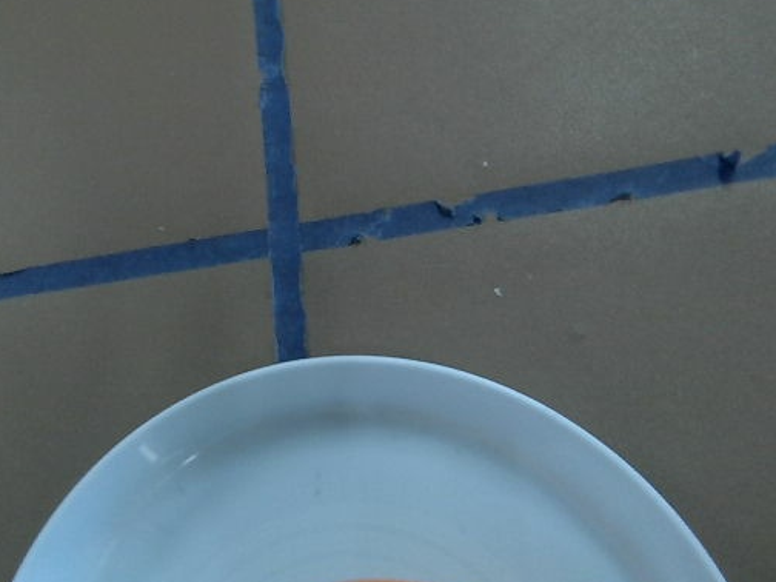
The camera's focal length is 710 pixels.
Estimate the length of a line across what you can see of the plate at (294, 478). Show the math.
Physical span ≈ 16.2 cm
Edges: (39, 536), (693, 536)
Span in the image = 693 − 39 = 654 px
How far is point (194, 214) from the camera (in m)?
0.230
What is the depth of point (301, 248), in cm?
21.9
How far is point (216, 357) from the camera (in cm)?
21.5
